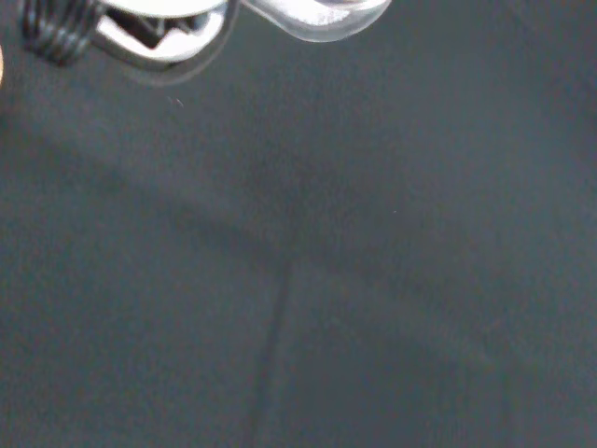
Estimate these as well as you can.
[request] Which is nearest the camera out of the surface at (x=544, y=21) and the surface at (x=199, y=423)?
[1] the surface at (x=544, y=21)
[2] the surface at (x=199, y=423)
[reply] 2
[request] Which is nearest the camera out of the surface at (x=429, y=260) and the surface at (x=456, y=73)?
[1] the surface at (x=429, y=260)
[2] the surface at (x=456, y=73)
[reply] 1
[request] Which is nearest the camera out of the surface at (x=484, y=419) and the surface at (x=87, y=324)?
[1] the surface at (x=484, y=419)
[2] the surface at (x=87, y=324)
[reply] 2
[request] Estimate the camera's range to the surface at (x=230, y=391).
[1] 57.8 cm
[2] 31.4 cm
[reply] 2
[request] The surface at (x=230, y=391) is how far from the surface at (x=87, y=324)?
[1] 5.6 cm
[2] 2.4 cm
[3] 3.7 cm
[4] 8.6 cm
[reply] 4
